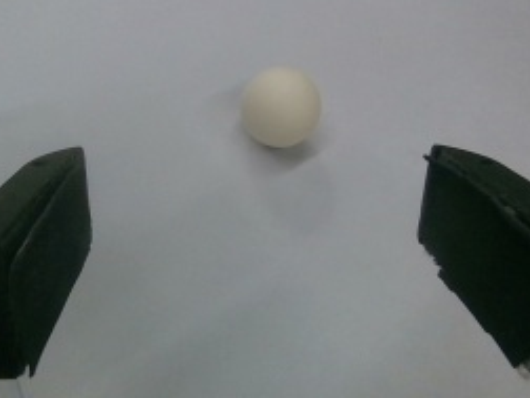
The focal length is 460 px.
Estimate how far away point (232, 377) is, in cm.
17.1
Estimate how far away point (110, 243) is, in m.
0.198
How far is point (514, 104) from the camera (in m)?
0.278
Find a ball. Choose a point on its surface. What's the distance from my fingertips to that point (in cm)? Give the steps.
Where the fingertips would meet: pixel (249, 175), depth ~ 11.4 cm
Ball: pixel (278, 106), depth ~ 21.4 cm
Forward = object depth - fingertip depth = 21.4 - 11.4 = 10.0 cm
Right of the fingertips ~ 2.2 cm
Down from the fingertips ~ -2.6 cm
Straight-line distance = sqrt(forward**2 + right**2 + down**2) = sqrt(10.0**2 + 2.2**2 + (-2.6)**2) = 10.6 cm
